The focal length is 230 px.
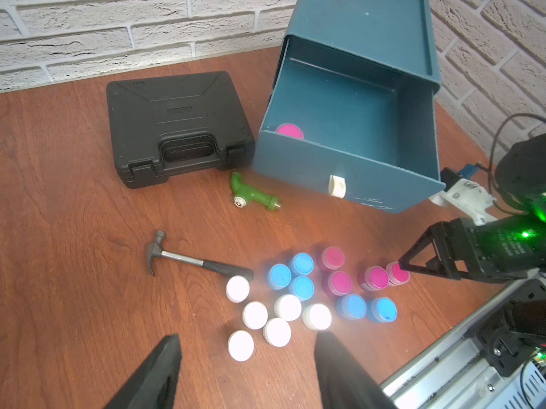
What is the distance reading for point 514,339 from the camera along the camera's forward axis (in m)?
0.40

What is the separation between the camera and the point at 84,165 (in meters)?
0.39

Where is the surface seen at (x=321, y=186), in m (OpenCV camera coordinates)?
(0.053, -0.017, 0.263)

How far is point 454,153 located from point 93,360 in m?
0.80

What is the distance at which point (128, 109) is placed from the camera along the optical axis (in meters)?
0.38

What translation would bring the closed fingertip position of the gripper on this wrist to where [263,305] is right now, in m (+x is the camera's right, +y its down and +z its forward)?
(-0.006, 0.096, 0.264)

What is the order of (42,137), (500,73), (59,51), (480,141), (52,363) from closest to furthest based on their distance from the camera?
(52,363), (42,137), (59,51), (500,73), (480,141)

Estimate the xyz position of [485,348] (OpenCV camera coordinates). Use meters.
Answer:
(0.334, 0.215, 0.395)

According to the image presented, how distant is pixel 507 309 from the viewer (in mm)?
426

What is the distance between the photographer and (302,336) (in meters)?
0.35

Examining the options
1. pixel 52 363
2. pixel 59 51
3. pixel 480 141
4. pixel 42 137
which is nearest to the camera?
pixel 52 363

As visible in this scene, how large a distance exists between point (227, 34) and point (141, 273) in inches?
22.09

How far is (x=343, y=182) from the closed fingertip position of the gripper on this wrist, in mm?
184

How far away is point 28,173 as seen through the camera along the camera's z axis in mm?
360

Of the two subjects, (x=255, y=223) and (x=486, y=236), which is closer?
(x=486, y=236)

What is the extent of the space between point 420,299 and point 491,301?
0.14m

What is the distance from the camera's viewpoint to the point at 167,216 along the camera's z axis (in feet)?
1.25

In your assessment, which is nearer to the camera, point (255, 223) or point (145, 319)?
point (145, 319)

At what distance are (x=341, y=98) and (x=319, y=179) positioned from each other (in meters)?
0.15

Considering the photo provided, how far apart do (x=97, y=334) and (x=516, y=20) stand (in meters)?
0.97

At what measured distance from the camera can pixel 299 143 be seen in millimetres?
215

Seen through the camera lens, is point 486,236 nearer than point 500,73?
Yes

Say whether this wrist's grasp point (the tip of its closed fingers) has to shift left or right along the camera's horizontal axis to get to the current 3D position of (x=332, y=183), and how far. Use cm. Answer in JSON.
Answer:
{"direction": "right", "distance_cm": 6.8}

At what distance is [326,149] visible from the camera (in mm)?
215

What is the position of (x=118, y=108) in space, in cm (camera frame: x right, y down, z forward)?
(-26.8, -15.6, 37.5)

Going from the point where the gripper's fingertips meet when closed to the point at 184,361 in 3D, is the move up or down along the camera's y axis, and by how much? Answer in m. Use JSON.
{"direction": "down", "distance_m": 0.151}

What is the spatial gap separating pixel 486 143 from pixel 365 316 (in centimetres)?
58.3
